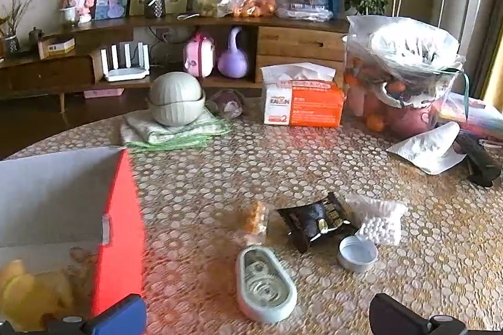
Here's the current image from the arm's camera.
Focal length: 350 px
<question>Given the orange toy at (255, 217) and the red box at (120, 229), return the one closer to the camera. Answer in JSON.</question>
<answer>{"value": "red box"}</answer>
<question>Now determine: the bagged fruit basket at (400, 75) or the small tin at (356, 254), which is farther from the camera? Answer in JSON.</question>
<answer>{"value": "bagged fruit basket"}</answer>
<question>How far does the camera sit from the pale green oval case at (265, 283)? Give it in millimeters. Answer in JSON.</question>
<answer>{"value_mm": 310}</answer>
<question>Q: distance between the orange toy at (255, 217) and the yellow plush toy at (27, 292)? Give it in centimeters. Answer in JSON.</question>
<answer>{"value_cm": 23.6}</answer>
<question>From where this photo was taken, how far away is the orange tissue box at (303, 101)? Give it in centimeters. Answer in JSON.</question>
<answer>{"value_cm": 54.9}</answer>
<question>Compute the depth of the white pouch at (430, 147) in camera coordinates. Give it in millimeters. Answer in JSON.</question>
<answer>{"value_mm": 524}</answer>
